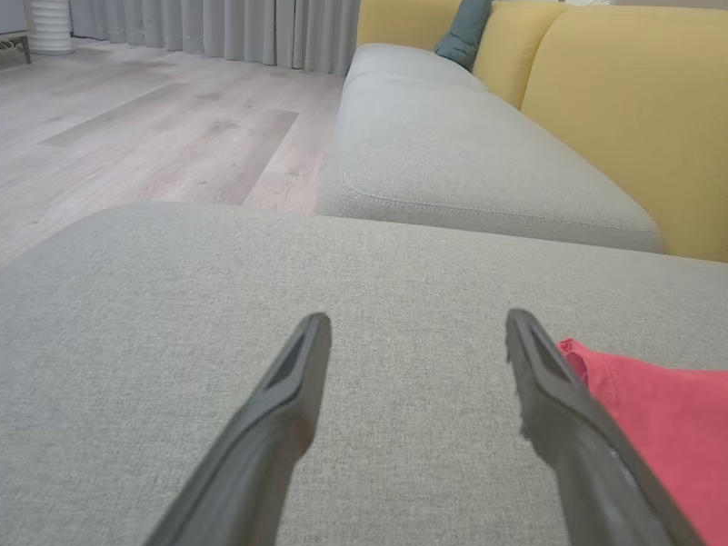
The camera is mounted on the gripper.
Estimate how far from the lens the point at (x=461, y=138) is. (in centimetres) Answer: 84.7 centimetres
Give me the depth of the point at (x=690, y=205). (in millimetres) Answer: 679 millimetres
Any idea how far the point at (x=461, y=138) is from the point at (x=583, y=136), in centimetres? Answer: 43.8 centimetres
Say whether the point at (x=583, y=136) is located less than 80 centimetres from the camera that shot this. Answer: no
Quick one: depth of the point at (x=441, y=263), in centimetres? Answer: 39.4 centimetres
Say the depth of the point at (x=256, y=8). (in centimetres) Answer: 339.3 centimetres
